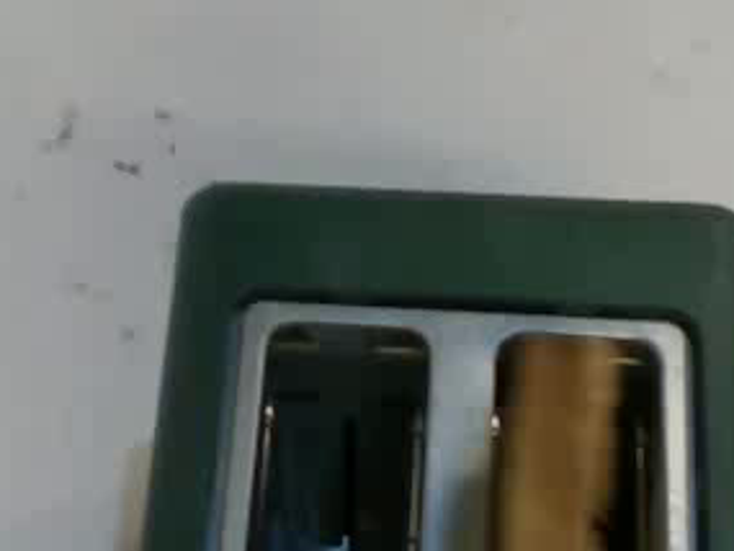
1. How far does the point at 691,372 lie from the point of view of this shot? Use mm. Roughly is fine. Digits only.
317
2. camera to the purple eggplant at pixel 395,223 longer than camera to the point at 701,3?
no purple eggplant in view
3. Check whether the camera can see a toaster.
yes
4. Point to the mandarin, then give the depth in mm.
not visible
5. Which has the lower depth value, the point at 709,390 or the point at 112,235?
point at 709,390
